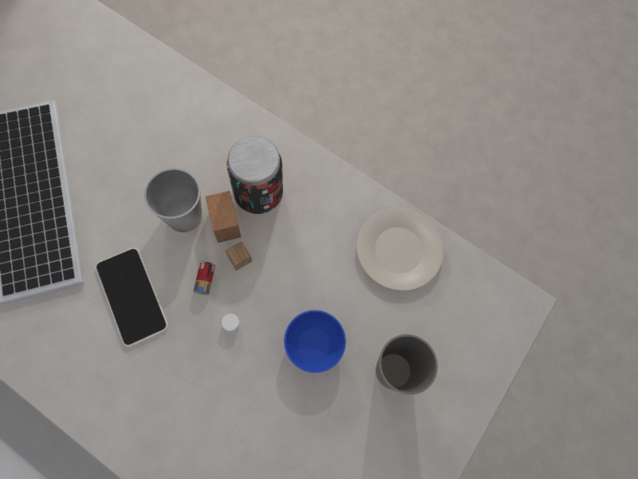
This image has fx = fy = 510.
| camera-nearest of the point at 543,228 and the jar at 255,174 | The jar at 255,174 |
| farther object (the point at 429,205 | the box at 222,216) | The point at 429,205 |
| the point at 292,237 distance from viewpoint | 891 mm |
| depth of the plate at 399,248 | 891 mm |
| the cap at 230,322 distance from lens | 817 mm |
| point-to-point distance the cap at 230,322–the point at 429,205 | 1069 mm |
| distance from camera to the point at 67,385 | 791 mm |
